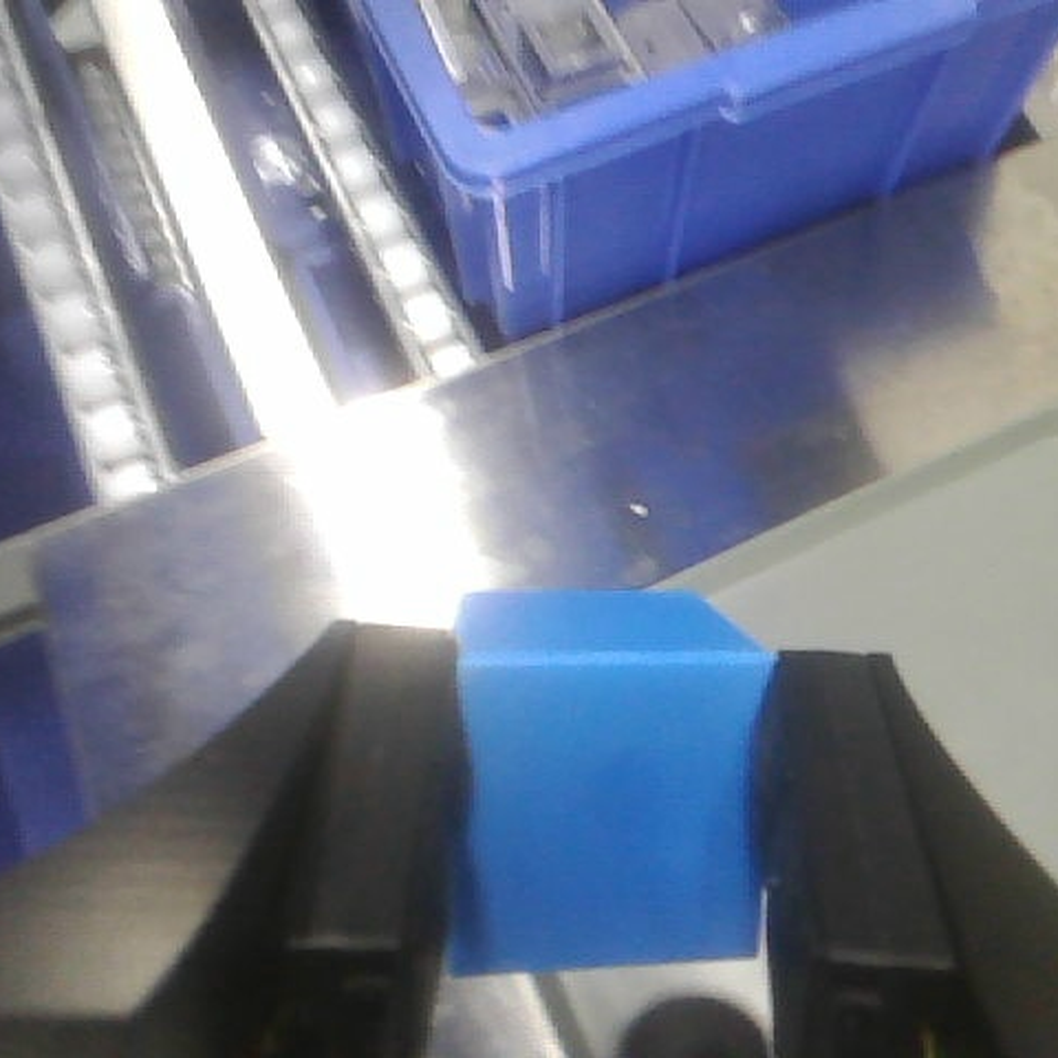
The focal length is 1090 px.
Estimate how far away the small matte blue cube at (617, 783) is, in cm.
11.6
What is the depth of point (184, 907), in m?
0.068
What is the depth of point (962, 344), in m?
0.538
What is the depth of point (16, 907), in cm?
6.7
